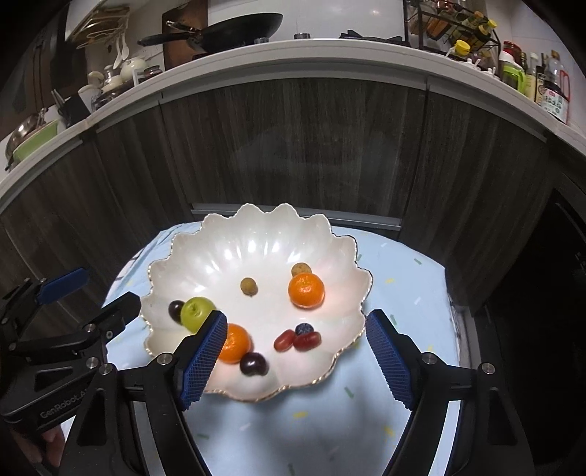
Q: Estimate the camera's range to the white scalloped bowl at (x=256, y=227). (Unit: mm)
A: 354 millimetres
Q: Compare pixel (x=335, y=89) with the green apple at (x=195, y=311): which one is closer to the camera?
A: The green apple at (x=195, y=311)
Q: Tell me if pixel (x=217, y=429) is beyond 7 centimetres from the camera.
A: Yes
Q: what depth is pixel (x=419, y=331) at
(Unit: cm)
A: 25.0 centimetres
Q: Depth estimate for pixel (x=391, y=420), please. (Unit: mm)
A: 177 millimetres
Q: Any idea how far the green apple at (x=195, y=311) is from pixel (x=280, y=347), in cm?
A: 10.9 centimetres
